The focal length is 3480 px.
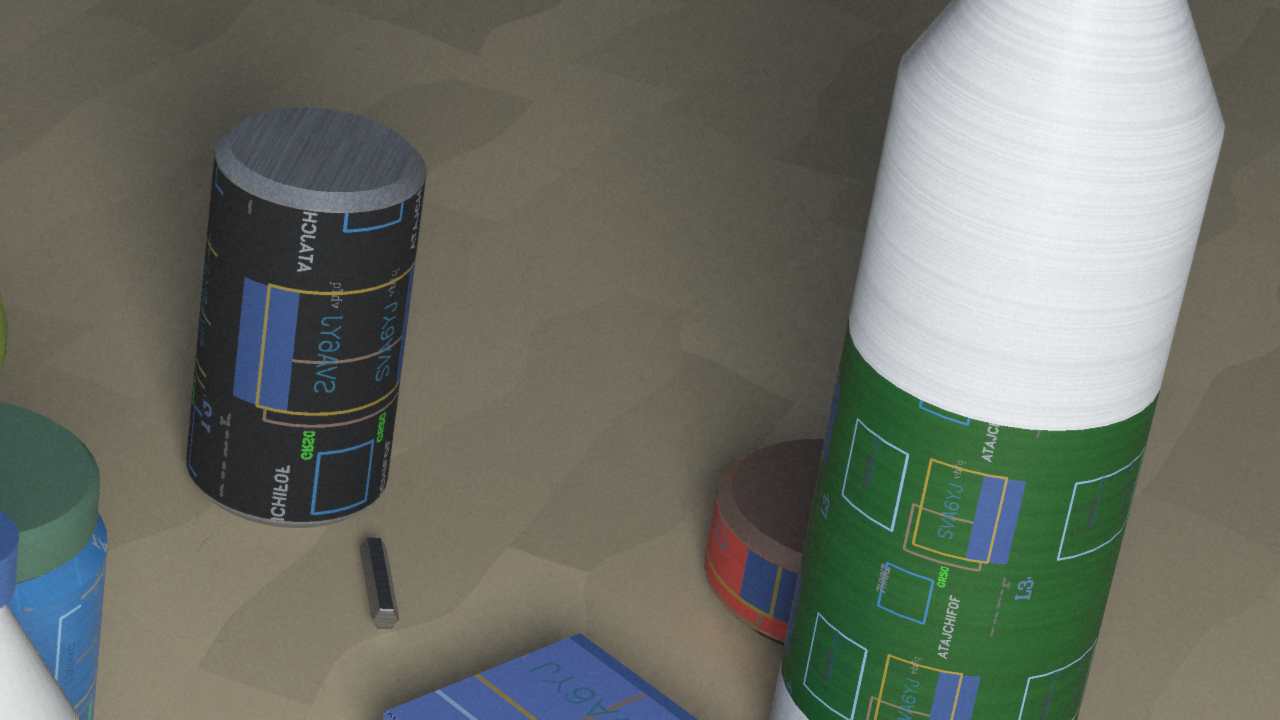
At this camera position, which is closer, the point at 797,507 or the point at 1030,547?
the point at 1030,547

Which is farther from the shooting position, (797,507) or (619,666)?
(797,507)

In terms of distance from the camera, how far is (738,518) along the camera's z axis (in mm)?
1099

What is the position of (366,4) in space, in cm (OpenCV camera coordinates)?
(-11.6, -15.1, 148.2)

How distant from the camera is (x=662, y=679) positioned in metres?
1.07

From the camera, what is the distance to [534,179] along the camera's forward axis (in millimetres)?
1360

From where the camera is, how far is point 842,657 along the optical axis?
979mm

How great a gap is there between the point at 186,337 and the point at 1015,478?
384mm

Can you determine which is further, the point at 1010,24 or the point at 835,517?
the point at 835,517

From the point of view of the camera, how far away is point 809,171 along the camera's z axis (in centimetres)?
140.2

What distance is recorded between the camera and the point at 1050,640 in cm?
96.7

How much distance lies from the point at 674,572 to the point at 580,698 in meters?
0.13

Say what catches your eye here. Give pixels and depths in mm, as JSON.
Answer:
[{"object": "can", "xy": [303, 315], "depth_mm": 1075}]

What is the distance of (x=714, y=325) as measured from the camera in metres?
1.28

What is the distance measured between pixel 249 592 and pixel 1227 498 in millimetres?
357

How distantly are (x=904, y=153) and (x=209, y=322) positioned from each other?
10.85 inches

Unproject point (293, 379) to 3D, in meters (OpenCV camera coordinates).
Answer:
(-0.108, 0.006, 1.087)

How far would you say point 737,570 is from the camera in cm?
109.8
